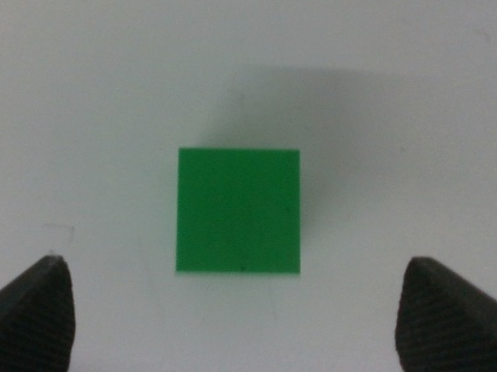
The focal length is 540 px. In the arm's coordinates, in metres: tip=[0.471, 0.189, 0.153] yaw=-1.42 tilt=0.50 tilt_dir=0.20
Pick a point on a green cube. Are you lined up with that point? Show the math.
Green cube: pixel (238, 210)
Going straight down, the gripper lands at: (228, 270)
Offset right in the image ≈ 0.005 m
Offset up in the image ≈ 0.024 m
Image right, in the arm's axes = (cos(yaw), sin(yaw)) = (cos(-1.42), sin(-1.42)) = (0.150, -0.989)
Image up, in the arm's axes = (-sin(yaw), cos(yaw)) = (0.989, 0.150)
Move = offset right * image right + offset up * image up = 0.005 * (0.150, -0.989) + 0.024 * (0.989, 0.150) = (0.024, -0.001) m
Target = tip + move = (0.471, 0.189) + (0.024, -0.001) = (0.495, 0.188) m
Length of the move = sqrt(0.024^2 + (-0.001)^2) = 0.024 m
Lined up (within 0.02 m)? 0.024 >= 0.02, so no
